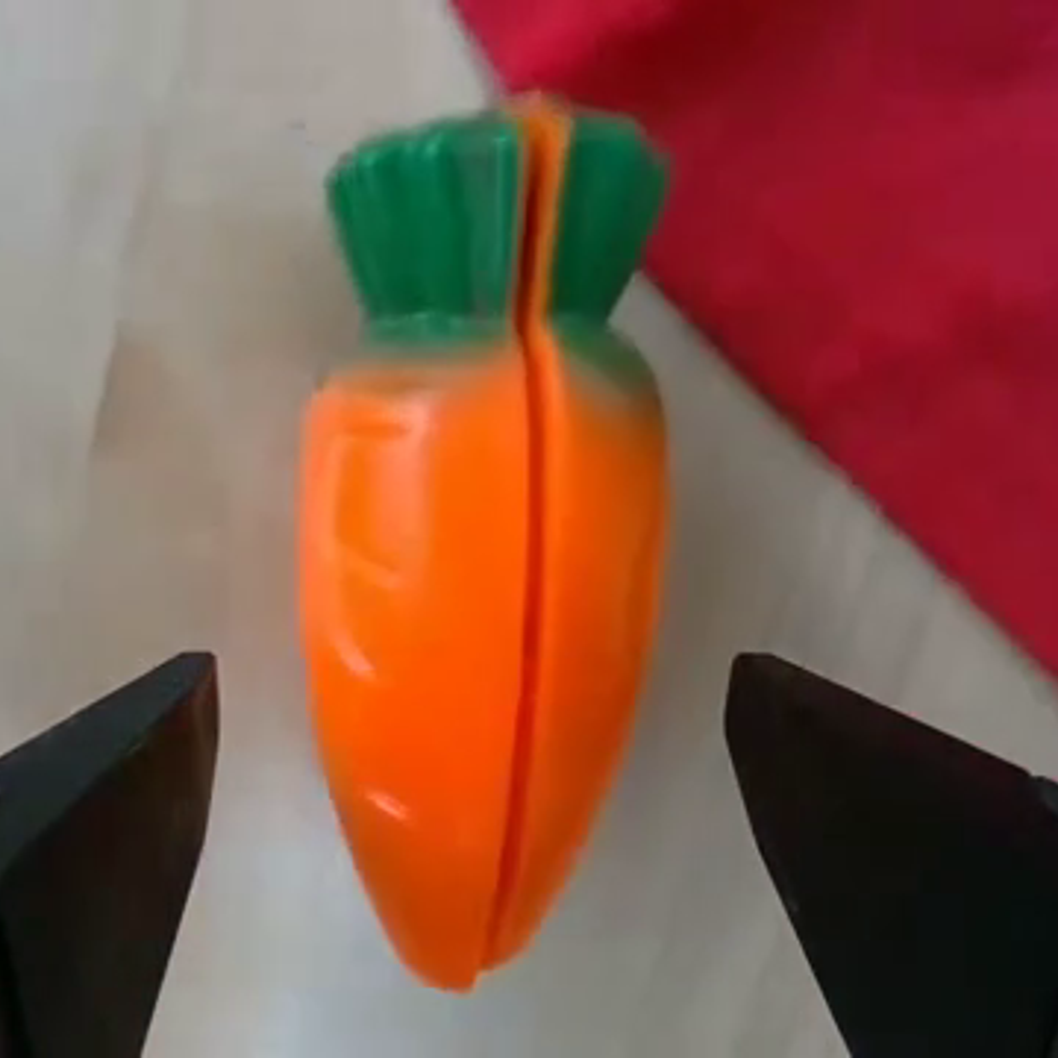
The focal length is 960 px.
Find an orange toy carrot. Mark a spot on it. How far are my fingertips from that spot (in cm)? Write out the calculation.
Where the fingertips would meet: at (493, 704), depth ≈ 11.0 cm
Orange toy carrot: at (486, 648), depth ≈ 8.7 cm
Ahead = object depth − fingertip depth = 8.7 − 11.0 = -2.3 cm
Right of the fingertips ≈ -0.3 cm
Down from the fingertips ≈ -0.9 cm
Straight-line distance = √(ahead² + right² + down²) = √((-2.3)² + (-0.3)² + (-0.9)²) = 2.5 cm
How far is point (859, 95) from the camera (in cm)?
11.5
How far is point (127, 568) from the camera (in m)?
0.122
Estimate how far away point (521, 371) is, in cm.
8.7
